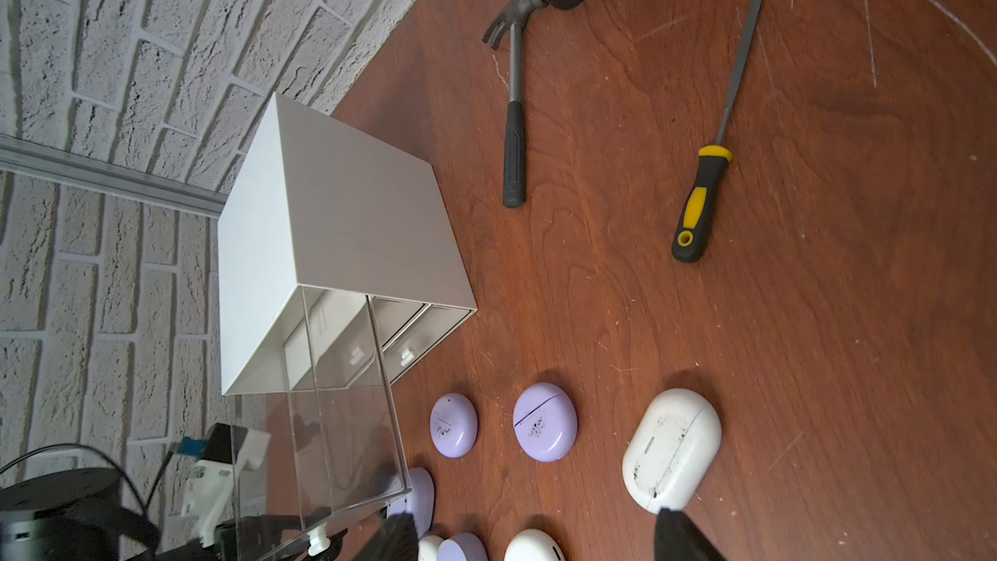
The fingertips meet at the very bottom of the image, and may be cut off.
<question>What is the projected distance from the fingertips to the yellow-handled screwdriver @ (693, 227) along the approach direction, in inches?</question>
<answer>about 6.0 inches</answer>
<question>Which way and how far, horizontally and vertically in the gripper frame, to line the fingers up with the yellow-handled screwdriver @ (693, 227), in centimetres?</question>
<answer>right 8.5 centimetres, up 3.1 centimetres</answer>
